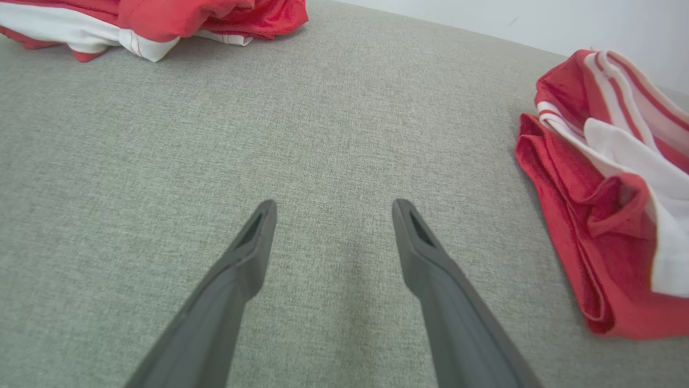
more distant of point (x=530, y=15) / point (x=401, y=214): point (x=530, y=15)
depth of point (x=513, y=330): 13cm
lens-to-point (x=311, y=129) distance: 17cm
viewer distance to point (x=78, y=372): 10cm
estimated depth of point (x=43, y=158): 13cm
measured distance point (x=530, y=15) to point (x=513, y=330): 60cm
